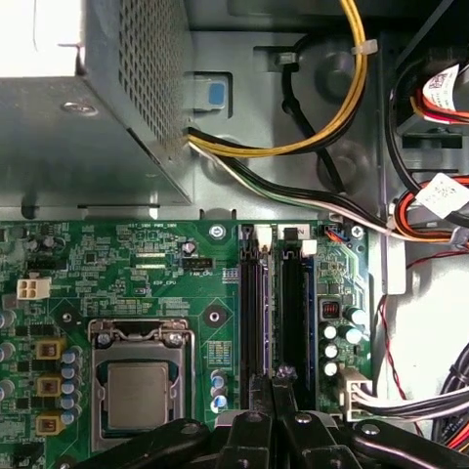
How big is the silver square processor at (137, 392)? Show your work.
Physical size ≈ 3.2 cm
Endpoints: (137, 362), (137, 429)
Size in the image = 429 - 362 = 67 px
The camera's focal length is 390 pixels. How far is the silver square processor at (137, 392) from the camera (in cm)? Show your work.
Depth = focal length * physical size / size in the image = 390 * 3.2 / 67 = 18.6 cm
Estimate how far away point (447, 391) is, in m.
0.158
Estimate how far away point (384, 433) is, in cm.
9.6
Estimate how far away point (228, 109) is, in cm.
21.5
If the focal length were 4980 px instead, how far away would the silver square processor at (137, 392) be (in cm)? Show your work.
Depth = focal length * physical size / size in the image = 4980 * 3.2 / 67 = 237.9 cm
